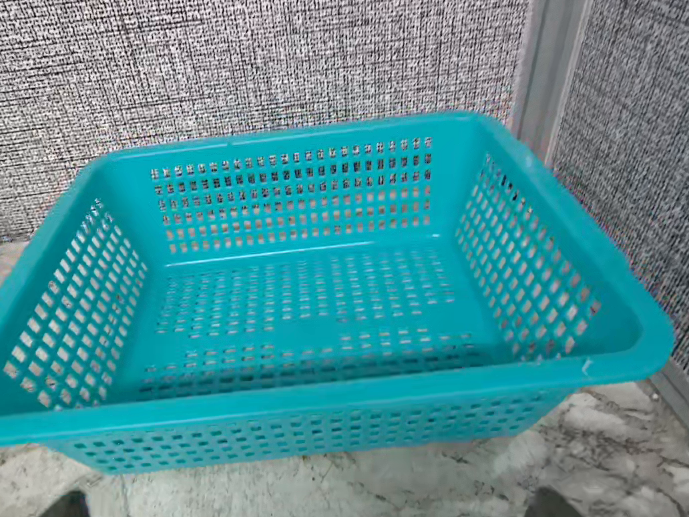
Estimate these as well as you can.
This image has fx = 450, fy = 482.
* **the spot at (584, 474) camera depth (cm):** 27.8
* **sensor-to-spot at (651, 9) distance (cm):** 37.3
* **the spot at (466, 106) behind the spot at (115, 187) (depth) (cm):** 13.6
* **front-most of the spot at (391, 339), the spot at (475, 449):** spot at (475, 449)
